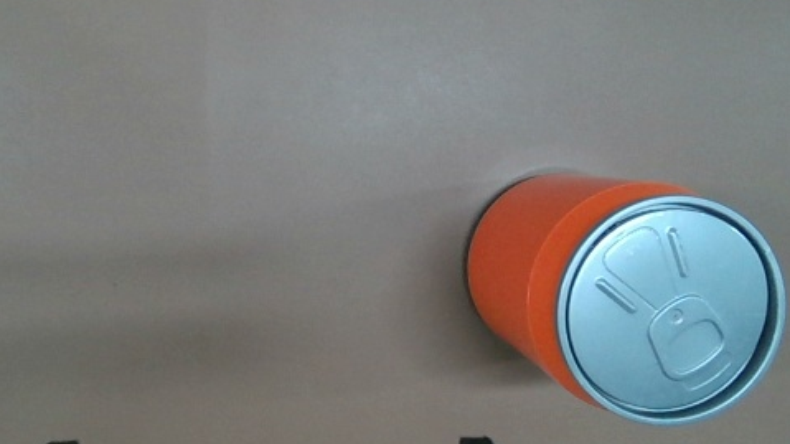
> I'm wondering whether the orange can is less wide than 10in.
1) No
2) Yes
2
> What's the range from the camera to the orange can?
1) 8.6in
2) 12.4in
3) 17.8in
3
